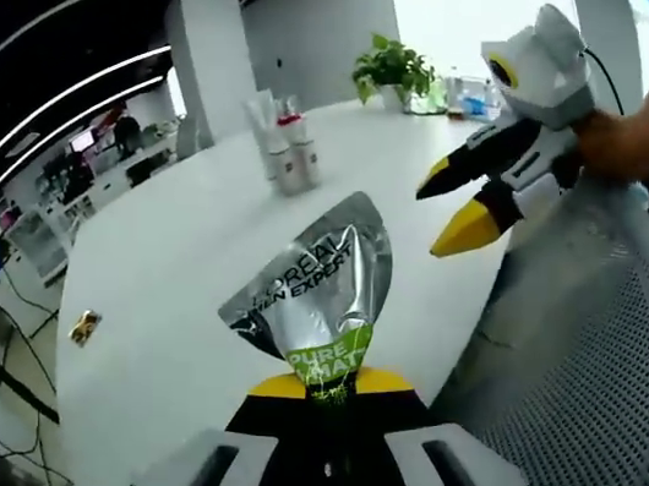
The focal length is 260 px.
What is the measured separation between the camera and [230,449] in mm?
50

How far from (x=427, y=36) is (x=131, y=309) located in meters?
2.73

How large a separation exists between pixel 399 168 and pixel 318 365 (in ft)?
1.50

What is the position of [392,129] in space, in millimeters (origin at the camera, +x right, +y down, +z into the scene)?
(214, -363, 752)

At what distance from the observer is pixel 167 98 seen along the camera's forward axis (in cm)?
418.8

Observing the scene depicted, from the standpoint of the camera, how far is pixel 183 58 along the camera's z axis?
2047 millimetres

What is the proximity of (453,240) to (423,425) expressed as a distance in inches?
4.54

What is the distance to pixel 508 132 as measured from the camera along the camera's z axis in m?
0.16

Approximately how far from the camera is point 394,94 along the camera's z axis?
96.7cm

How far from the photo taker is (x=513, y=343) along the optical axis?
159mm

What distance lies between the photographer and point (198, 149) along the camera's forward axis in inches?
67.81

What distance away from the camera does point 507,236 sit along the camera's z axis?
26.9 cm

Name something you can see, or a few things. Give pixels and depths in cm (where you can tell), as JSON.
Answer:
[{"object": "silver tube", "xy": [320, 283], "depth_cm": 10.0}, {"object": "potted plant", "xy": [392, 70], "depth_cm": 92.0}, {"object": "white table", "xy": [167, 285], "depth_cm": 30.0}, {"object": "small gold packet", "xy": [83, 328]}, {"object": "mesh chair", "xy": [595, 372]}]

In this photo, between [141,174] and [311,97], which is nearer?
[141,174]

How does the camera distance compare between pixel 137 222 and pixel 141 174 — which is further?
pixel 141 174

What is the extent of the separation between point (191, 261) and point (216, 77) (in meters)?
2.86

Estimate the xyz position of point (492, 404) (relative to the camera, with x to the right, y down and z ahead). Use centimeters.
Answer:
(11.8, 11.3, 12.7)

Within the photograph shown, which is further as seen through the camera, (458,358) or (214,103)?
(214,103)
